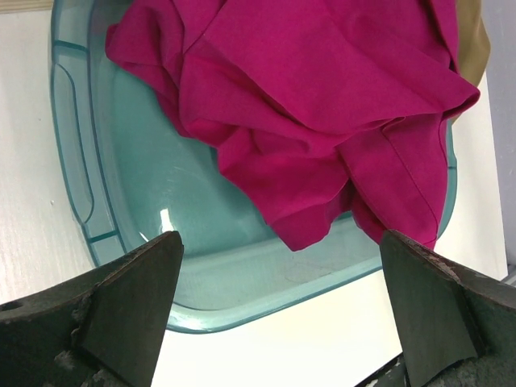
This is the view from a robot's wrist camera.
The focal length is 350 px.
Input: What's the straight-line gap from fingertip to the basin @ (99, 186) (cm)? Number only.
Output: 10.5
